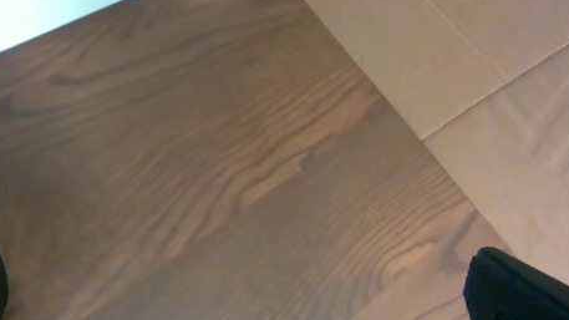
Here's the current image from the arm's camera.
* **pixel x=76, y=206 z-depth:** 465 millimeters.
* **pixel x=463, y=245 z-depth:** 571 millimeters.
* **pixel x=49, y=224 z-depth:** 452 millimeters.
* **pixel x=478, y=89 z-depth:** 484 millimeters.
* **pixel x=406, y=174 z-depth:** 585 millimeters.
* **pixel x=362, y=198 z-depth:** 557 millimeters.
